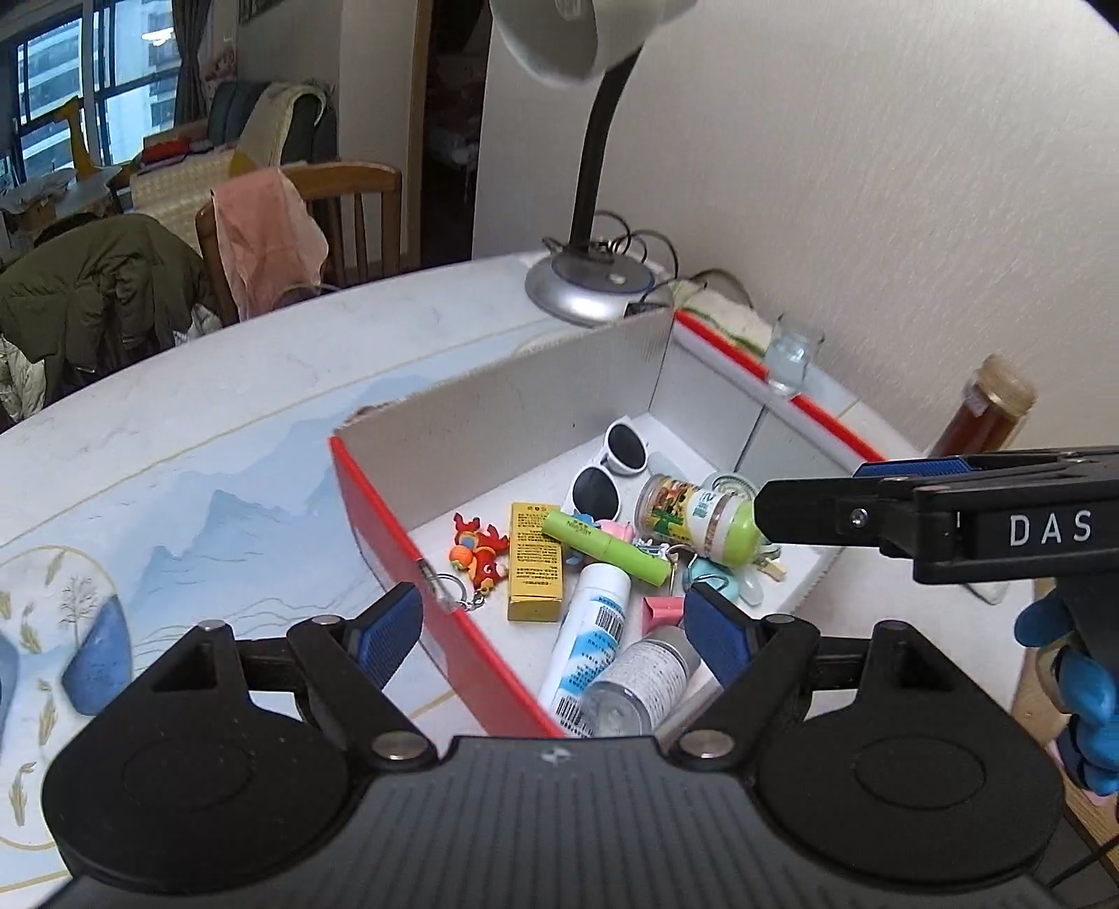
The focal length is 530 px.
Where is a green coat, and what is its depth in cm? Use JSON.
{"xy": [126, 304], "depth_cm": 80.0}
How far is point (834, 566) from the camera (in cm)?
36.9
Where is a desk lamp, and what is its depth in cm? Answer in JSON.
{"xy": [565, 42], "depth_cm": 32.7}
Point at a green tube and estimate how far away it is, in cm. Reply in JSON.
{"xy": [565, 528], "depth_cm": 31.1}
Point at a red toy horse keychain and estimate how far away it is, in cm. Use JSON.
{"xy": [475, 550], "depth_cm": 32.6}
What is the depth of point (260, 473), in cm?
36.2
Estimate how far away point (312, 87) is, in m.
1.380
